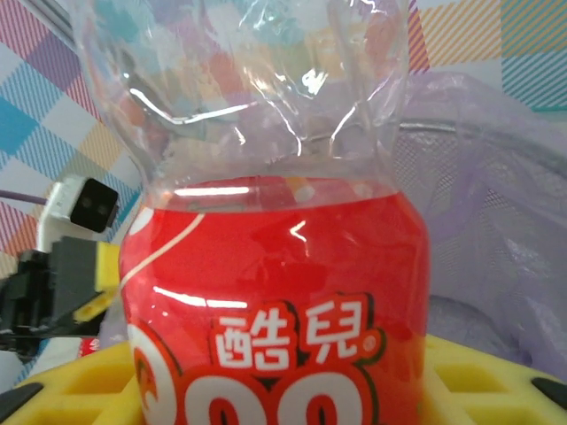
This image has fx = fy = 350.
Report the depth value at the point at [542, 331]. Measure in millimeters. 188
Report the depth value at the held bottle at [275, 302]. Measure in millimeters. 52
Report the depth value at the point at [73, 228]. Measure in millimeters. 294
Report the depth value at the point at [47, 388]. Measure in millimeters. 62
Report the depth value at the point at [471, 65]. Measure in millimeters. 465
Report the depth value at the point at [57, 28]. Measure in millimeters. 725
